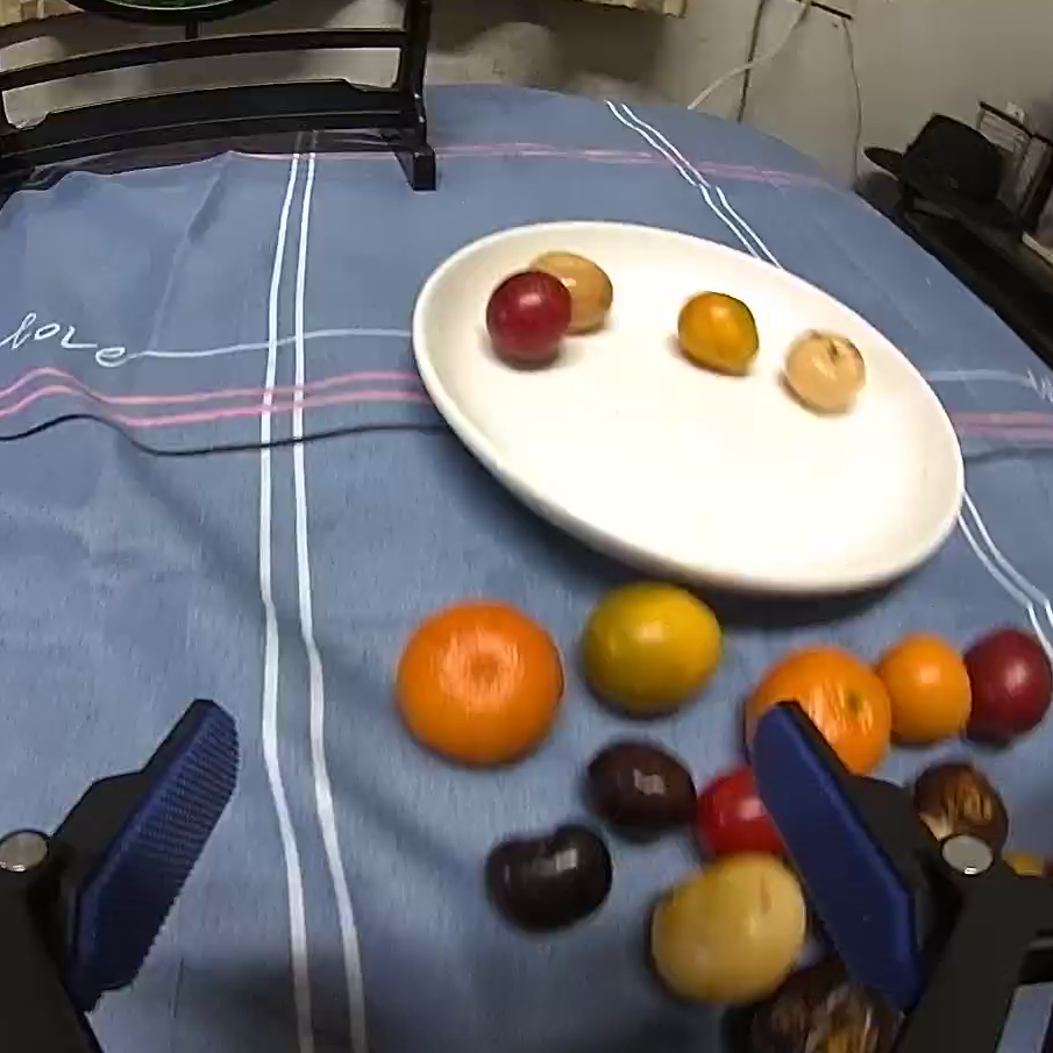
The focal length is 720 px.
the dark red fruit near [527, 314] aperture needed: 0.037 meters
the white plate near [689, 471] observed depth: 0.285 meters
